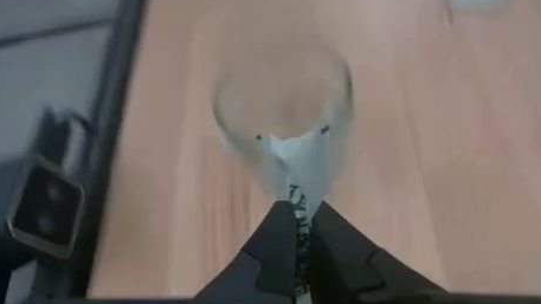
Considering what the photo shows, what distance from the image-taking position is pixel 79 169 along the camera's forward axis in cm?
24.0

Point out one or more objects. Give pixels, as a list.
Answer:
- sachet (294, 199)
- jar (281, 102)

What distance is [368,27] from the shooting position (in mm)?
263

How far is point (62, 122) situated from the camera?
9.12 inches

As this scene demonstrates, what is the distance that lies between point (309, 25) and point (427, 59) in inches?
3.36

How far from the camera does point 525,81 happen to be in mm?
218

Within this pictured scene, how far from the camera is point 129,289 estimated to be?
0.202m

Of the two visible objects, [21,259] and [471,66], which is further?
[471,66]

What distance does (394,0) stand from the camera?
271mm

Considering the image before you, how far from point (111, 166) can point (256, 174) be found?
0.099 metres

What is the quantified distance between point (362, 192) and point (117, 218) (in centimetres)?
14.4

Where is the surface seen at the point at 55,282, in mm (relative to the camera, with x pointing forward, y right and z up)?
(205, -119, -72)

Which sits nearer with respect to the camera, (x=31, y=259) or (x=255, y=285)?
(x=255, y=285)

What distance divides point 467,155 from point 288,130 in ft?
0.322

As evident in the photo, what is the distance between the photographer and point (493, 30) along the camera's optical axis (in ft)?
0.789

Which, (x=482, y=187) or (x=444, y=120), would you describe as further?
(x=444, y=120)

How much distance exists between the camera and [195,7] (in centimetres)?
31.5

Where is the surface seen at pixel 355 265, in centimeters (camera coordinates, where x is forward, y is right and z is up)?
(6.7, 1.5, -2.0)
